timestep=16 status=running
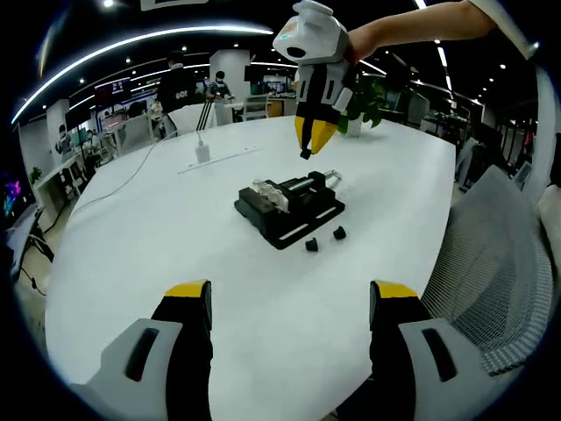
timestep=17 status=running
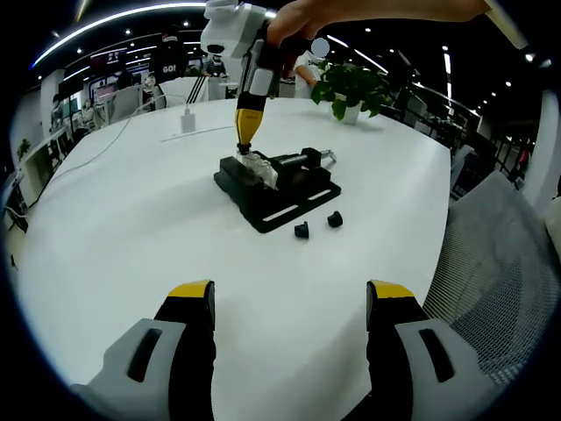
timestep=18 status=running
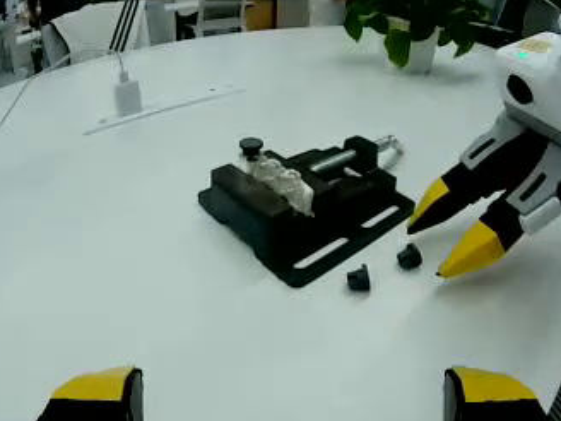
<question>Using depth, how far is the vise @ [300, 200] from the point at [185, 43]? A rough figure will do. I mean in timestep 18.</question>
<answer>approximately 1.01 meters</answer>
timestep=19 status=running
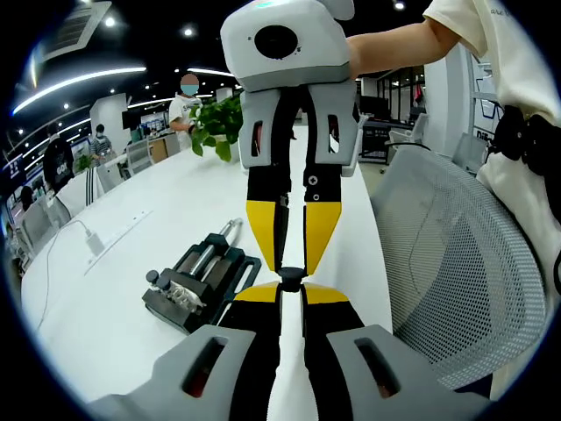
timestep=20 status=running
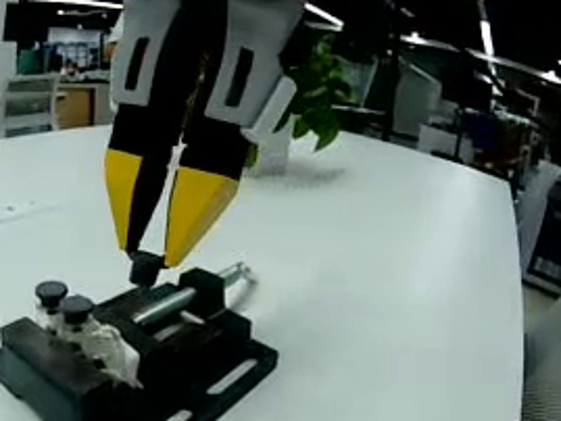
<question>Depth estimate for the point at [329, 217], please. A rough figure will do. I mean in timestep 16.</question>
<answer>approximately 0.30 meters</answer>
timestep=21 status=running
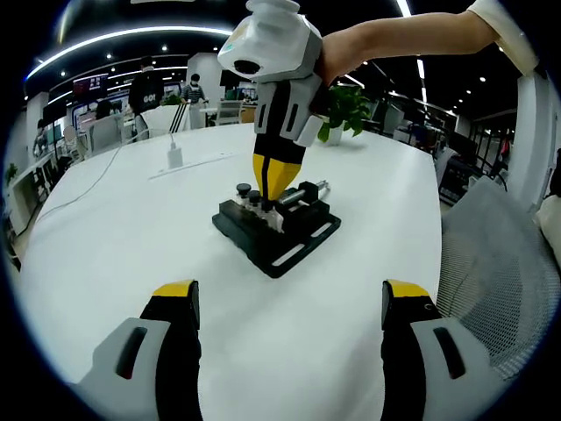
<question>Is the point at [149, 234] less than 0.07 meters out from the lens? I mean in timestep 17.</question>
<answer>no</answer>
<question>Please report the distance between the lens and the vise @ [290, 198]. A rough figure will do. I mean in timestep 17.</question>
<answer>approximately 0.24 meters</answer>
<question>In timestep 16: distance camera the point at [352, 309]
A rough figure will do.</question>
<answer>approximately 0.17 meters</answer>
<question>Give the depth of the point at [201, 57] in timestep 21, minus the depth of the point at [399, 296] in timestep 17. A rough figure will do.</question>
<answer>3.64 meters</answer>
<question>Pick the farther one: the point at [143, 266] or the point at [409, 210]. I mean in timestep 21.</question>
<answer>the point at [409, 210]</answer>
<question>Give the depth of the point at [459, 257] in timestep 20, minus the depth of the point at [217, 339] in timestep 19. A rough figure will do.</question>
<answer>0.56 meters</answer>
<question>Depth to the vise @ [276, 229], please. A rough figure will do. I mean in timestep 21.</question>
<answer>approximately 0.21 meters</answer>
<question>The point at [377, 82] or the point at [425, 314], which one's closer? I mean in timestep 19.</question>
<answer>the point at [425, 314]</answer>
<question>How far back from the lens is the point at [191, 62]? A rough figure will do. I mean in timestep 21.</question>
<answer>approximately 3.69 meters</answer>
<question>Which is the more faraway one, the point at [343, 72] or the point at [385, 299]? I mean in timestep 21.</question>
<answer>the point at [343, 72]</answer>
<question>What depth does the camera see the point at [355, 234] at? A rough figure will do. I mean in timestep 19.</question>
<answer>approximately 0.31 meters</answer>
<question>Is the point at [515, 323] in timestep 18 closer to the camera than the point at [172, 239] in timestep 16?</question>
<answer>yes</answer>
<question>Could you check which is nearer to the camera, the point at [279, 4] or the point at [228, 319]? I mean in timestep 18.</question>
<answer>the point at [228, 319]</answer>
